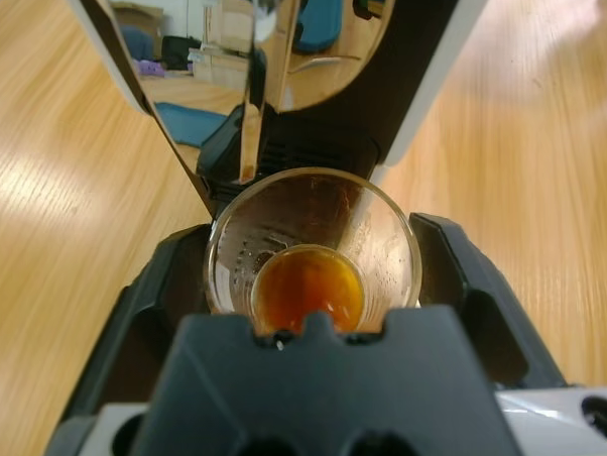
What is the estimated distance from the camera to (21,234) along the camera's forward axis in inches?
8.33

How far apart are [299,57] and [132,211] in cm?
20.2

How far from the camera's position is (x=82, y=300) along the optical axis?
195mm

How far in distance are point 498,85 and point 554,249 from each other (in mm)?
173

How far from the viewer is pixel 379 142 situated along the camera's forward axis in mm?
102

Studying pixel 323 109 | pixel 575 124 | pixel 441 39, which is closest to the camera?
pixel 441 39

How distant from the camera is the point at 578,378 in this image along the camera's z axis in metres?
0.189

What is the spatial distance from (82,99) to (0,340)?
0.651 ft

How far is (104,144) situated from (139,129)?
0.097ft

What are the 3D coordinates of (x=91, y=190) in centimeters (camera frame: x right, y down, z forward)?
(-15.9, -2.8, 22.9)

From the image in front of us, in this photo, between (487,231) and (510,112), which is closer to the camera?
(487,231)

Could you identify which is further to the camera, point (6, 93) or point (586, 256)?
point (6, 93)

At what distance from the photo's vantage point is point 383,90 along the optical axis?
0.083m

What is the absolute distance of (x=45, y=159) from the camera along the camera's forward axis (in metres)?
0.238

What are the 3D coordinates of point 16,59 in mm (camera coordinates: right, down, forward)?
(-266, -157, 282)

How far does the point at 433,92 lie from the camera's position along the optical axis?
0.082 meters

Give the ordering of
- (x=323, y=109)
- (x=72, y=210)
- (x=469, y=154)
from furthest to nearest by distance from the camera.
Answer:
(x=469, y=154) → (x=72, y=210) → (x=323, y=109)

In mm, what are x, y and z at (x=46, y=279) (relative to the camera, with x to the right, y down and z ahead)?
(-172, 35, 199)

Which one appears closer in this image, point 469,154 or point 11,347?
point 11,347

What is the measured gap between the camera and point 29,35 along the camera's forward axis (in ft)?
0.969

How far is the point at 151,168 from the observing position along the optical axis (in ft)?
0.786

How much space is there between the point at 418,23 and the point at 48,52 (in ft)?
1.185

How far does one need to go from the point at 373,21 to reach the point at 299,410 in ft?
0.241
